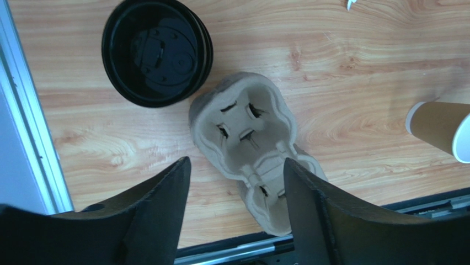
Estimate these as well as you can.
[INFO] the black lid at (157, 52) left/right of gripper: left
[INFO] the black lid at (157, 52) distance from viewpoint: 8.1 inches
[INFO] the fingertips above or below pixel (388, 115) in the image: below
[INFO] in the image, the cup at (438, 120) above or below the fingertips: above
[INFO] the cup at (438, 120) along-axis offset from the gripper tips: 6.5 inches
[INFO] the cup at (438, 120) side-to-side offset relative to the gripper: right 11.9 inches
